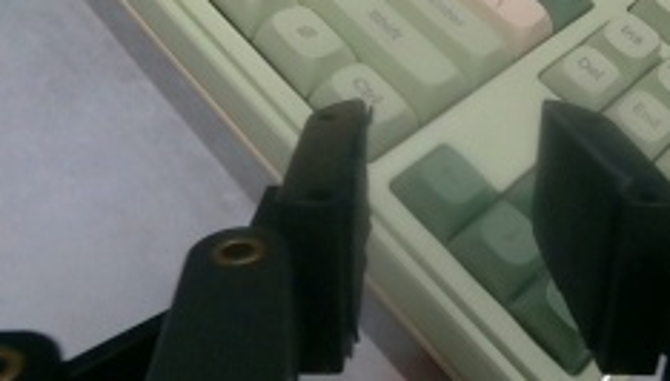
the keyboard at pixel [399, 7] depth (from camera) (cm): 16.9
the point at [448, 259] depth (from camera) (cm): 13.7
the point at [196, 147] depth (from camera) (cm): 16.9
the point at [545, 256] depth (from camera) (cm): 10.0
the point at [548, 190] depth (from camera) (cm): 9.8
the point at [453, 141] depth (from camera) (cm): 15.3
